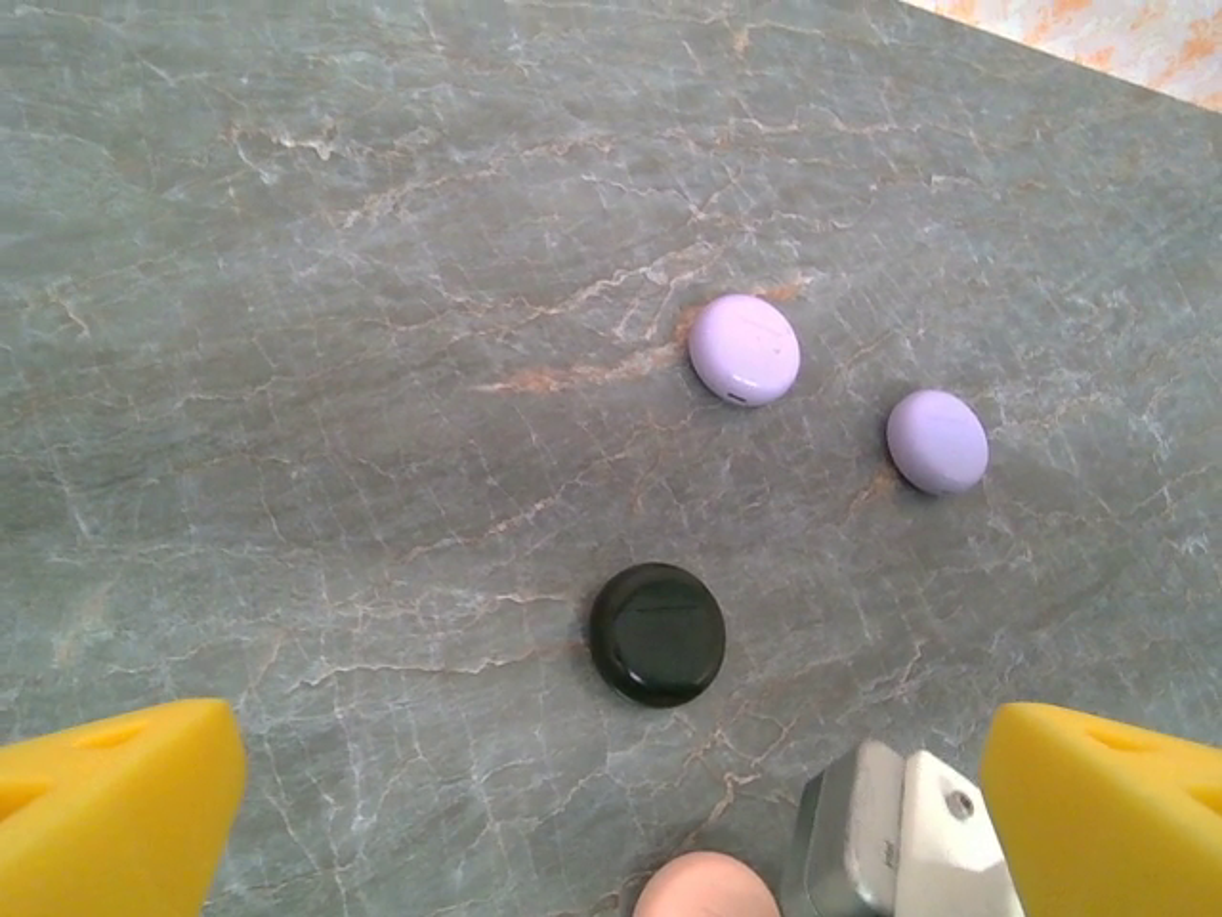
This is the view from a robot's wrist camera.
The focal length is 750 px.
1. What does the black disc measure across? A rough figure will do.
Approximately 0.05 m
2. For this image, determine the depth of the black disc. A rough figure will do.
Approximately 0.25 m
